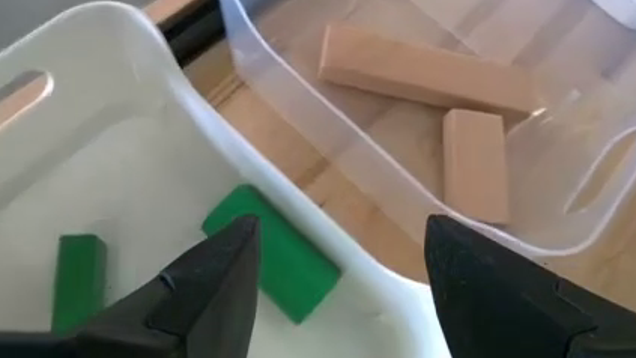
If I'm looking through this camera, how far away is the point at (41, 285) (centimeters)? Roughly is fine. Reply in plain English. Seen from the camera, the point at (41, 285) lies at a depth of 22 cm.
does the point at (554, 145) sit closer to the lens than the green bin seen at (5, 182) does no
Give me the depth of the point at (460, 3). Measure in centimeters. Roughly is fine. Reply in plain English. The point at (460, 3) is at a depth of 31 cm.
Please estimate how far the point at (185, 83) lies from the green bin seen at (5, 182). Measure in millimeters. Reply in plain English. A straight line from the point at (185, 83) to the green bin seen at (5, 182) would be 97 mm long.
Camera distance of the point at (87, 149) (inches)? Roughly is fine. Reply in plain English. The distance between the lens and the point at (87, 149) is 9 in.
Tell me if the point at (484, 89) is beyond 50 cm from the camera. no
